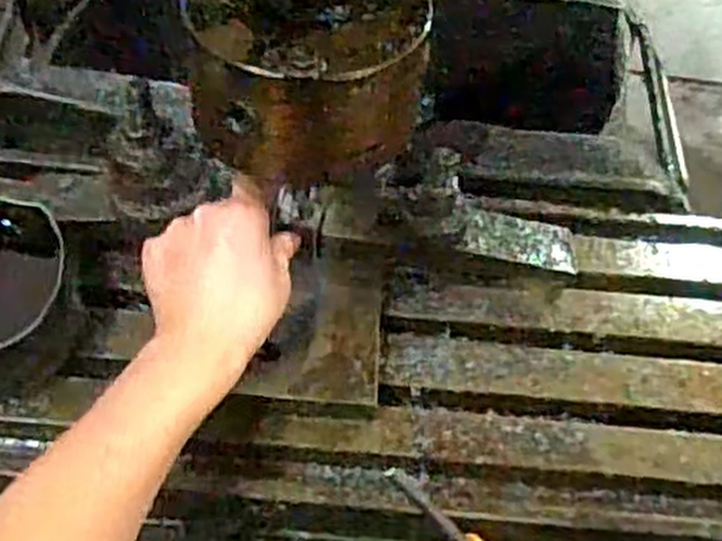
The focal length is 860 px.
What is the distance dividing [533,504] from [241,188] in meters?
0.24

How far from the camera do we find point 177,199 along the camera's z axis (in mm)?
520

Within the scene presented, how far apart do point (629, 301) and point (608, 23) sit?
0.911 feet

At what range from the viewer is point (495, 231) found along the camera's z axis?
555mm

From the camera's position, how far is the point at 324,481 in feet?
1.65

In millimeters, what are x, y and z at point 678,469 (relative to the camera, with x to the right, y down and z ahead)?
(185, 113, 515)

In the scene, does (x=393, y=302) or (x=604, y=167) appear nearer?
(x=393, y=302)

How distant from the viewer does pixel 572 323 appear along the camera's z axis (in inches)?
22.51

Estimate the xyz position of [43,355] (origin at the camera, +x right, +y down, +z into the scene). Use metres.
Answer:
(-0.185, 0.047, 0.513)

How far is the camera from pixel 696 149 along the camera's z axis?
80.50 inches

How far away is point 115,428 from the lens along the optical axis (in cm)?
38.6

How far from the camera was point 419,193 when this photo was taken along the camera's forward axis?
547 millimetres

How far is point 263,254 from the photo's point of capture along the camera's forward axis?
0.47m

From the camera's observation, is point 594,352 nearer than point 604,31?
Yes

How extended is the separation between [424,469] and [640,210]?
262mm

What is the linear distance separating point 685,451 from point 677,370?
0.06 m

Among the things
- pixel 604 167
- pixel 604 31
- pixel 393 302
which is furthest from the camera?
pixel 604 31

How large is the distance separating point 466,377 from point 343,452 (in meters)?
0.09

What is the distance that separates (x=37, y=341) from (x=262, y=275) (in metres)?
0.15

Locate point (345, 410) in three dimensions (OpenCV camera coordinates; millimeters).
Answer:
(-9, 78, 511)

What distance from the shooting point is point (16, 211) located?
1.800ft

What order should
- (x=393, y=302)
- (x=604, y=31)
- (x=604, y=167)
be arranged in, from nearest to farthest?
(x=393, y=302), (x=604, y=167), (x=604, y=31)
